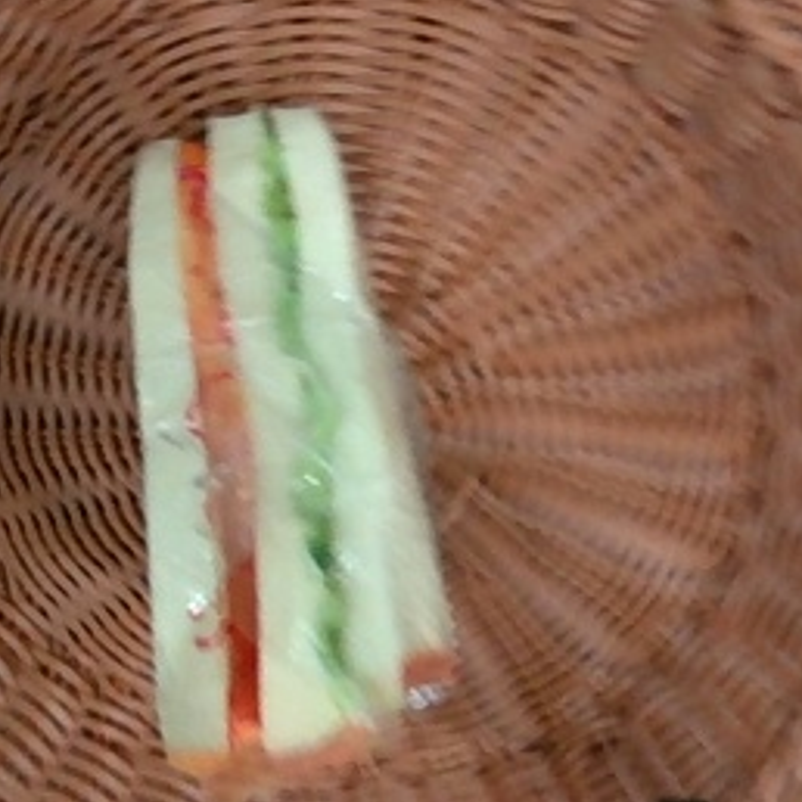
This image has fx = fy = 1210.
<question>Direction check: does moving the basket at (663, 275) to the sandwich mean going left or right in the image?</question>
<answer>Left.</answer>
<question>With an aperture of 3.6 cm, is the gripper too narrow for the sandwich? True or false?</question>
<answer>True.</answer>
<question>For reaching the basket at (663, 275), does the sandwich go up or down in the picture?</question>
<answer>Up.</answer>
